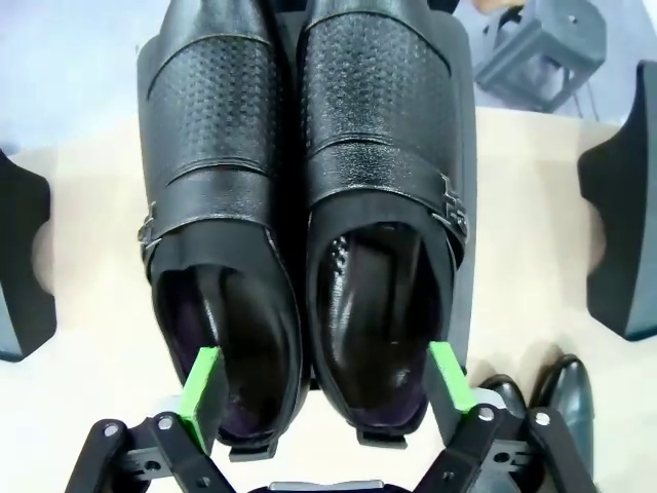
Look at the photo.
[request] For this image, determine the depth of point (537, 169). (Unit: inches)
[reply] 12.4 in.
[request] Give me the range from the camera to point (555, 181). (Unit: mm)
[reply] 316 mm.
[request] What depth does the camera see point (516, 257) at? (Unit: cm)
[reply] 31.5 cm.
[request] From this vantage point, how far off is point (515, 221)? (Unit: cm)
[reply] 31.5 cm.
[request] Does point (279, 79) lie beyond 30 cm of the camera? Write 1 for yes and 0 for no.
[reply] 0
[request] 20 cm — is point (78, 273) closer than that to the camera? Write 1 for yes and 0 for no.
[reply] 0
